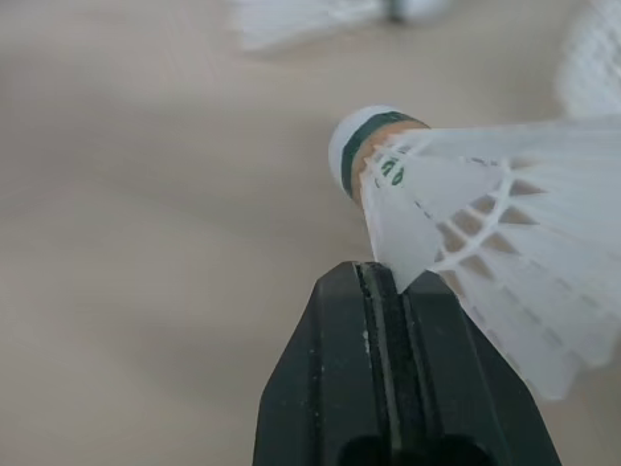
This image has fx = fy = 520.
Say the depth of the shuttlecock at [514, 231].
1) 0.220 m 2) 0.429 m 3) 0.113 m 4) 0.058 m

3) 0.113 m

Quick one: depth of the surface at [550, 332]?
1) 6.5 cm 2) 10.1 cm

2) 10.1 cm

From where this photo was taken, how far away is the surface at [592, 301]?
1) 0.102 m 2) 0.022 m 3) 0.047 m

1) 0.102 m

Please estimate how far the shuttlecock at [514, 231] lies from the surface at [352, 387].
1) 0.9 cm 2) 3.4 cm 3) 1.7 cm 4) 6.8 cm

4) 6.8 cm

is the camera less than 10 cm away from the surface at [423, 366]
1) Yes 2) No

1) Yes

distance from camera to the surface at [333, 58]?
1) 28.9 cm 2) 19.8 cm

2) 19.8 cm

